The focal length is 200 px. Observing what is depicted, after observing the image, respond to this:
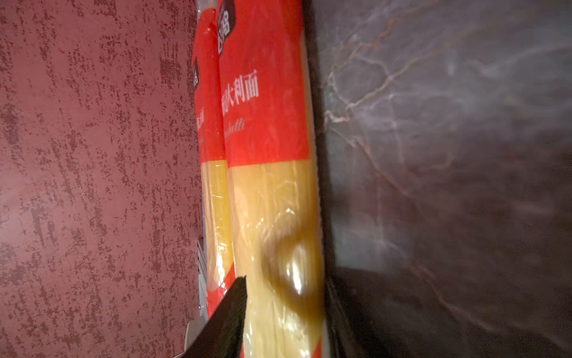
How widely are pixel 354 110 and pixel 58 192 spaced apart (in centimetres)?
42.9

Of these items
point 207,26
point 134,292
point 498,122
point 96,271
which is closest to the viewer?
point 498,122

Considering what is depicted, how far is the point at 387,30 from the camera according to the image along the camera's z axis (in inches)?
2.62

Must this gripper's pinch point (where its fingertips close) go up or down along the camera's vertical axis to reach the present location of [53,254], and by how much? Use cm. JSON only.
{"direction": "down", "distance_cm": 6.7}

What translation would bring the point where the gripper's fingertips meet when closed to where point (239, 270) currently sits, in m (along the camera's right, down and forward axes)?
(-0.025, 0.004, 0.027)

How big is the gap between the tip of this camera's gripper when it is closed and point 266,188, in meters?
0.04

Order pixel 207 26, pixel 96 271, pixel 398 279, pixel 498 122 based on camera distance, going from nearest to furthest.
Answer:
1. pixel 498 122
2. pixel 398 279
3. pixel 207 26
4. pixel 96 271

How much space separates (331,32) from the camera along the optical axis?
8.7 cm

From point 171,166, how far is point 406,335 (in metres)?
0.40

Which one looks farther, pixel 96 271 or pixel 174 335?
pixel 174 335

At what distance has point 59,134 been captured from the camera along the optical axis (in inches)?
11.33

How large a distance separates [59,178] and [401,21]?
440 mm

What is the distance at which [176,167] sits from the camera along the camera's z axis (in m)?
0.38

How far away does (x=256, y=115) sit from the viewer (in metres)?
0.09

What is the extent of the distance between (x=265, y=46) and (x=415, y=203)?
8.2cm

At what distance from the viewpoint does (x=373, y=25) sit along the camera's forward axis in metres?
0.07

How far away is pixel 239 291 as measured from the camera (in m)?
0.08

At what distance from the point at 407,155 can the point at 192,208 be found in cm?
42.4

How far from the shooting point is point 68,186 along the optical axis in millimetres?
306

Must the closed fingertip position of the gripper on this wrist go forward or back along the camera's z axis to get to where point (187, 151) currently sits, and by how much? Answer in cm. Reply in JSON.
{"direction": "forward", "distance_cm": 29.0}

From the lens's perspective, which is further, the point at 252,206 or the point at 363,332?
the point at 252,206

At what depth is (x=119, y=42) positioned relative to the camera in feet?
0.98

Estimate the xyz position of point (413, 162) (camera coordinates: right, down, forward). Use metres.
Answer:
(0.041, -0.003, 0.063)

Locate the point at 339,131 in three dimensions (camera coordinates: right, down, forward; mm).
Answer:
(25, -17, 87)

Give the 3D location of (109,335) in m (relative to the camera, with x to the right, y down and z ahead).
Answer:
(-0.334, 0.292, 0.388)
